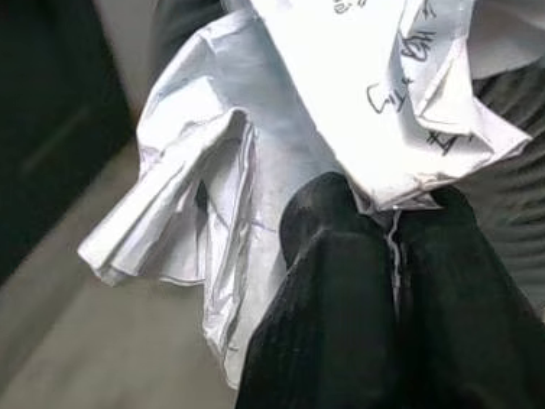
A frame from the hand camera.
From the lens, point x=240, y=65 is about 11.5 cm away.
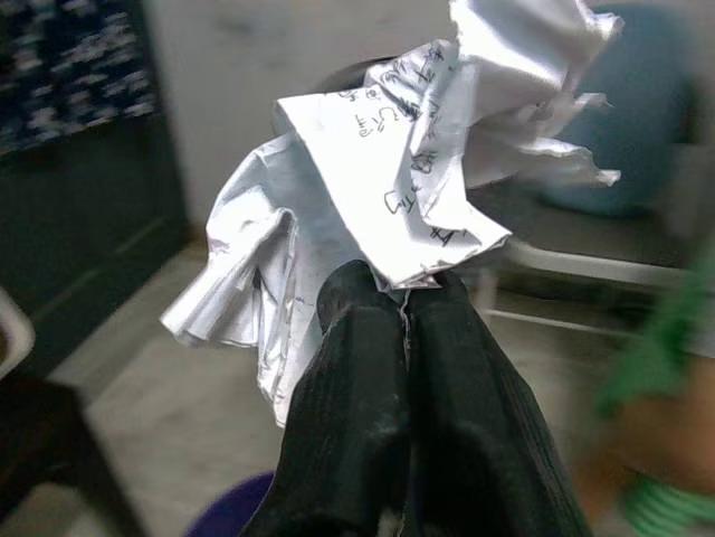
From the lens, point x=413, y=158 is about 9.4 cm away.
